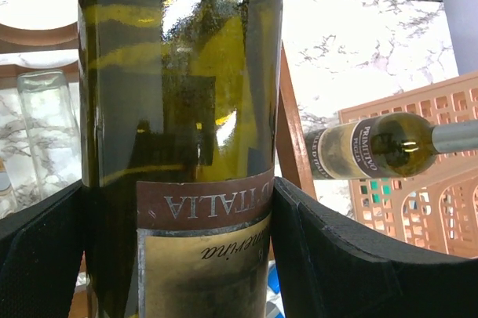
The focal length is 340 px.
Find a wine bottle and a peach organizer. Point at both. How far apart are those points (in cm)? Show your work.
Wine bottle: at (180, 8), depth ~ 9.6 cm
Peach organizer: at (450, 210), depth ~ 59.0 cm
Difference in the image plane ~ 47.8 cm
Depth difference = 59.0 - 9.6 = 49.4 cm
Total distance = sqrt(difference in the image plane**2 + depth difference**2) = sqrt(47.8**2 + 49.4**2) = 68.7 cm
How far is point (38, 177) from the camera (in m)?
0.408
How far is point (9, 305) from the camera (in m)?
0.075
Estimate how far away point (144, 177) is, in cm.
10.1
